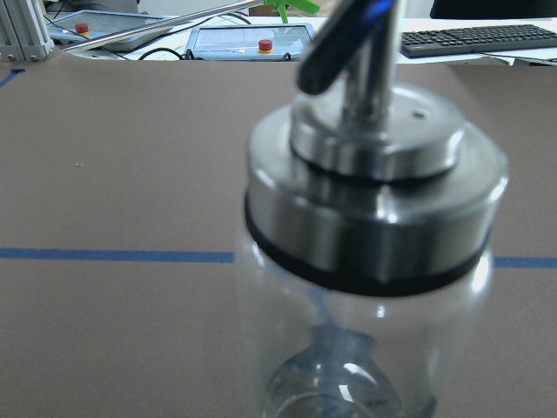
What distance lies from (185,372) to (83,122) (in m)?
0.334

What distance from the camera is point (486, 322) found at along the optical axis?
24.3 centimetres

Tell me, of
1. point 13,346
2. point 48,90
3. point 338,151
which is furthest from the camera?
point 48,90

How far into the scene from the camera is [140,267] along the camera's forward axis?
0.275 meters

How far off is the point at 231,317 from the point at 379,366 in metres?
0.122

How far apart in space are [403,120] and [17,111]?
1.640ft

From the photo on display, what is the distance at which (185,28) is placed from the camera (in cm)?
102.4

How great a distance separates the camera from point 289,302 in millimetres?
190

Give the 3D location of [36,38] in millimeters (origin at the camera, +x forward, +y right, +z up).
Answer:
(551, -335, 232)

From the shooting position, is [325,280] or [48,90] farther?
[48,90]

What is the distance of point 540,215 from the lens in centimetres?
32.4

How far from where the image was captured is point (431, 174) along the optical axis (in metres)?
0.098

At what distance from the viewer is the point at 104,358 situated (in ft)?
0.730

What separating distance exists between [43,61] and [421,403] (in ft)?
2.075

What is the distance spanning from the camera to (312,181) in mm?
104

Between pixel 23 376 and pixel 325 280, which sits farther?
pixel 23 376

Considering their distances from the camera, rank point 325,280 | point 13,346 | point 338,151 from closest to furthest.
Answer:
point 338,151 < point 325,280 < point 13,346

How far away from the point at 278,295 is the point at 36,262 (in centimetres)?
18.8

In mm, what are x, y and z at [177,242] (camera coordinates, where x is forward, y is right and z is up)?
(295, -75, -26)

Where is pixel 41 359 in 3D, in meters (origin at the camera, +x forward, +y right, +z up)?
(0.221, -0.131, -0.084)

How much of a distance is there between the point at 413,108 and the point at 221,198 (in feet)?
0.820

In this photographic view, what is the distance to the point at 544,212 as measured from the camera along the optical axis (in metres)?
0.327
